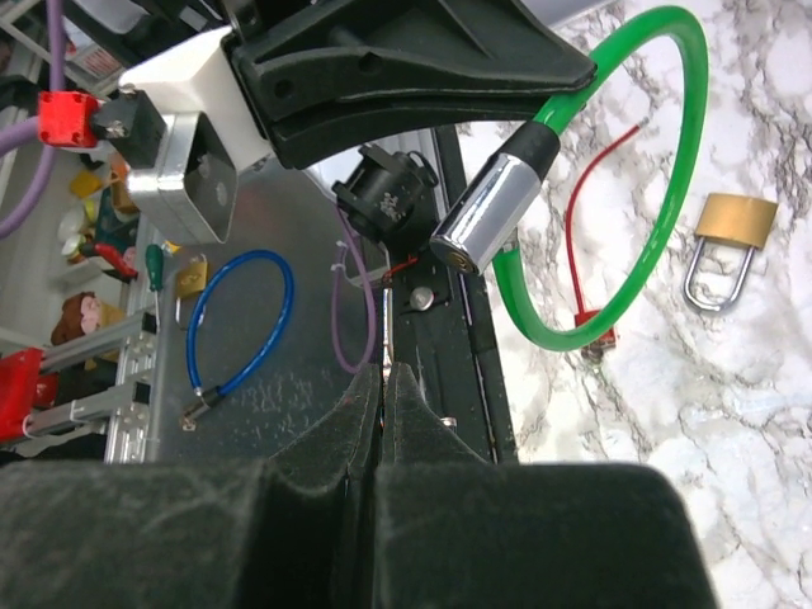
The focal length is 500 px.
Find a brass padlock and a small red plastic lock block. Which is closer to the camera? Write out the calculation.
Brass padlock: pixel (737, 221), depth ≈ 44.8 cm
Small red plastic lock block: pixel (66, 111), depth ≈ 16.9 cm
Comparison: 16.9 < 44.8
Answer: small red plastic lock block
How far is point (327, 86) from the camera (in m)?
0.18
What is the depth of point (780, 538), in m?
0.37
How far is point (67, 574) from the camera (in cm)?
3.0
